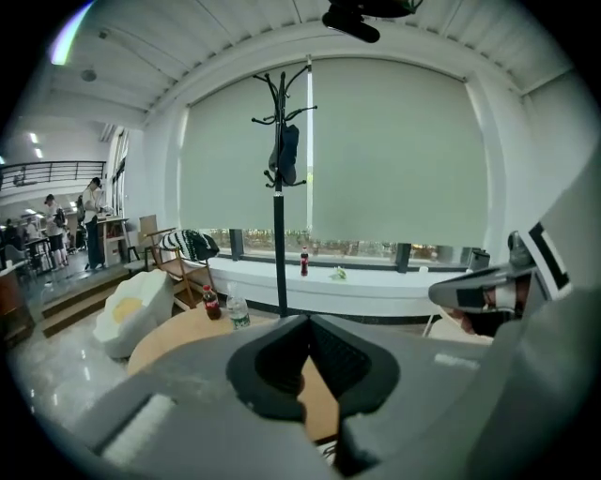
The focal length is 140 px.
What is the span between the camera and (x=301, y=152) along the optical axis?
1.022 meters

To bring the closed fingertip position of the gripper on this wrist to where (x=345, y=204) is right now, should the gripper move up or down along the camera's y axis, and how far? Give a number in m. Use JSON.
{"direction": "up", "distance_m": 0.348}

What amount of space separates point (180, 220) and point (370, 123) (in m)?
2.317

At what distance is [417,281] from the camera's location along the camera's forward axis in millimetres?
905

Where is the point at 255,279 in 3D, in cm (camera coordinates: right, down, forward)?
(-40.2, 30.6, 112.9)

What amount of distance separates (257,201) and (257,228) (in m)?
0.244

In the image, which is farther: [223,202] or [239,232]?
[239,232]

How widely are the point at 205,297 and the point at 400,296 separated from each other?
3.892 ft

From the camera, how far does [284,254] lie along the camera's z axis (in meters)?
0.708

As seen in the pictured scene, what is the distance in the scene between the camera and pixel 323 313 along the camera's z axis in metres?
1.061

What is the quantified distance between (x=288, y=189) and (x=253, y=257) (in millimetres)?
774

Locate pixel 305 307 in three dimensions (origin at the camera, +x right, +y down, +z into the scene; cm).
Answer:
(1.3, 52.7, 109.1)

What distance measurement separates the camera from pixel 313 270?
47.43 inches

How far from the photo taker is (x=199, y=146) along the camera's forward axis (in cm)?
122.4

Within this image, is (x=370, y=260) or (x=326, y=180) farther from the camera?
(x=370, y=260)

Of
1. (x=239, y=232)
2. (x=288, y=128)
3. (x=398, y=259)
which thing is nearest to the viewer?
(x=288, y=128)

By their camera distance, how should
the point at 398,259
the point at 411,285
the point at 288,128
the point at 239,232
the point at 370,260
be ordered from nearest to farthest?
the point at 288,128
the point at 411,285
the point at 398,259
the point at 370,260
the point at 239,232

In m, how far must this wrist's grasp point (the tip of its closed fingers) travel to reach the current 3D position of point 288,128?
0.742

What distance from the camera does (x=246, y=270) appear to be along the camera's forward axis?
1.201m

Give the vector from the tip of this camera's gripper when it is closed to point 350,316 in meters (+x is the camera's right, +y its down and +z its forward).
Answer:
(0.360, 0.526, 0.907)

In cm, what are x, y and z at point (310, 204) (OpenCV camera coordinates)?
(5.0, -30.6, 109.7)

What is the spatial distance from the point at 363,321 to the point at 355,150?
1340 millimetres

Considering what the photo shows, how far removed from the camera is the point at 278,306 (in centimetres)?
115.7

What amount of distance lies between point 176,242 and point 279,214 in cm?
85.0

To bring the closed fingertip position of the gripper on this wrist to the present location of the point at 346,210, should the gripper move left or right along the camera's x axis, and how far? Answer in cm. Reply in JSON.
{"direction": "right", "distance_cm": 31.9}

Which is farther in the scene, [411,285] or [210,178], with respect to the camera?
[210,178]

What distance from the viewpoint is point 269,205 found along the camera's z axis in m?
1.170
